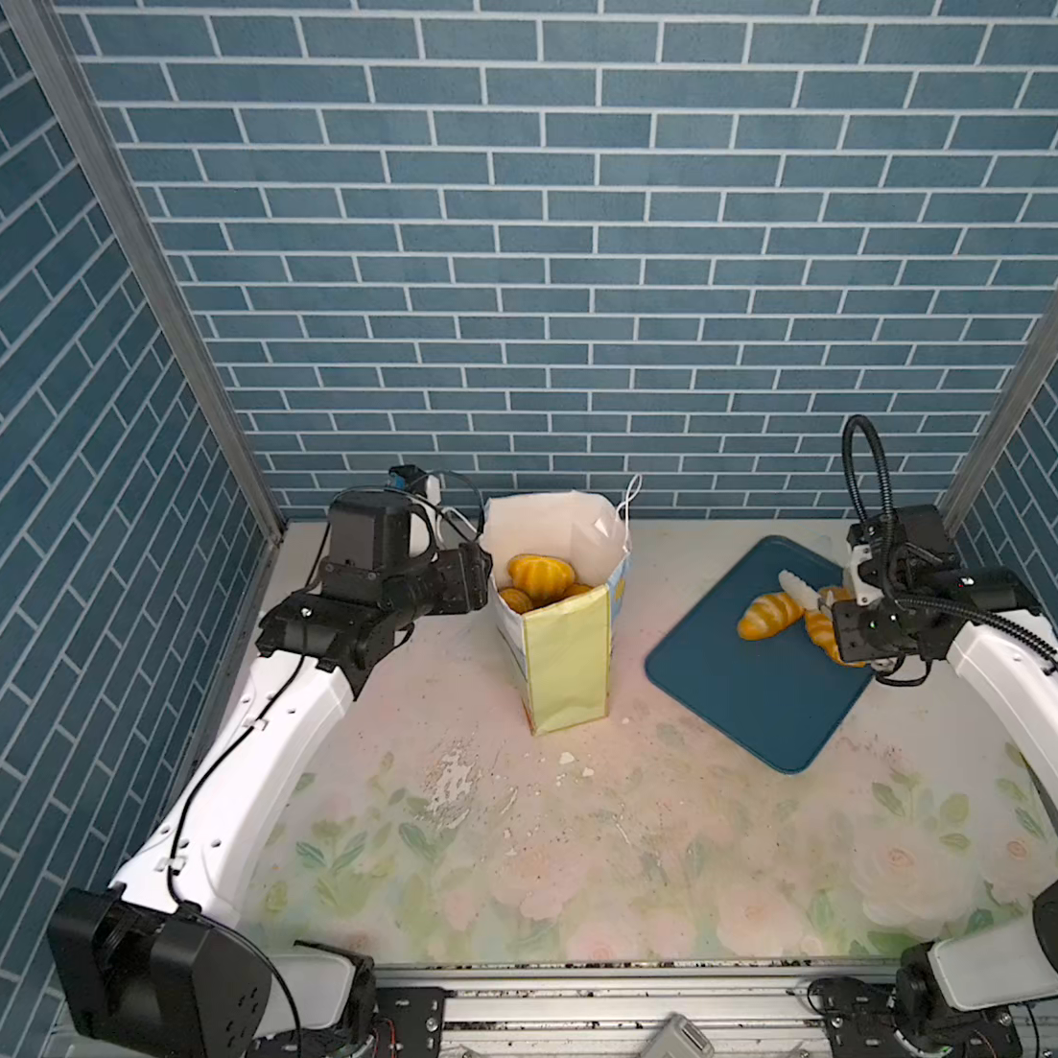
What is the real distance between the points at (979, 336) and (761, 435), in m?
0.330
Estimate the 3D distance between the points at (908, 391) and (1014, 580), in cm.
59.8
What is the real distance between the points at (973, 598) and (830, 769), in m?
0.457
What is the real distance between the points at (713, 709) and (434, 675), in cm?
41.2
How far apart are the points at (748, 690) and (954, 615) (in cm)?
49.0
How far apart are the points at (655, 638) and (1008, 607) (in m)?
0.584
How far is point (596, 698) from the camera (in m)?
0.950
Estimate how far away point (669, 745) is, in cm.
97.6
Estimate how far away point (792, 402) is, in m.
1.095
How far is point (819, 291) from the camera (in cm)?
97.8
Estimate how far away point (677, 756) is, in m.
0.966
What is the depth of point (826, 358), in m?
1.041
